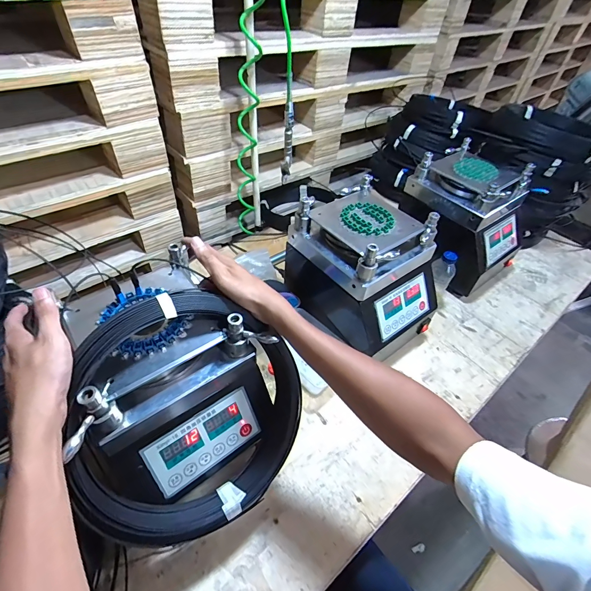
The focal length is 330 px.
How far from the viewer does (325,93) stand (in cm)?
103.2

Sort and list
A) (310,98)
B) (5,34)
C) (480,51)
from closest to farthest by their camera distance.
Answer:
(5,34)
(310,98)
(480,51)

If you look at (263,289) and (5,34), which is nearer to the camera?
(263,289)

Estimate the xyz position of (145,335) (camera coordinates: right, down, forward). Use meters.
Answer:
(-0.191, 0.051, 0.426)

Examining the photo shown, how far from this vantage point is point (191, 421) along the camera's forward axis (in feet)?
1.477

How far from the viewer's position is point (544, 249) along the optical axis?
42.95 inches

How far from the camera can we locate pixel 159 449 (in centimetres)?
42.9

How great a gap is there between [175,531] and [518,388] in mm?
1744

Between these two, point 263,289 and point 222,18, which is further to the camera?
point 222,18

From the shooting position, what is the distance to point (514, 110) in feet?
3.103

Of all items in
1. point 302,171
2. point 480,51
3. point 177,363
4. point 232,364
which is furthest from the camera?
point 480,51

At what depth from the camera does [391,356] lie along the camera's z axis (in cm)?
77.7

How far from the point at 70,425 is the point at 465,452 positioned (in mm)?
387

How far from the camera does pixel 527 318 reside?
89.0 cm

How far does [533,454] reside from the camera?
44.26 inches

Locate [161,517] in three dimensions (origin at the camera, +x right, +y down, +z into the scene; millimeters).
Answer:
(-162, 268, 403)

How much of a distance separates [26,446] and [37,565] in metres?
0.086

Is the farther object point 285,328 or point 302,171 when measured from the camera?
point 302,171

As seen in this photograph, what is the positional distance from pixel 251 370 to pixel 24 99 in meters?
0.874

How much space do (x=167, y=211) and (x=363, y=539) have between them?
876 mm

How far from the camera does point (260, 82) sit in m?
0.952

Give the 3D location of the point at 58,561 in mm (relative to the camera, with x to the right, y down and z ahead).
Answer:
(-180, 202, 254)

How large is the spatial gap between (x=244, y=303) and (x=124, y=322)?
0.139 metres
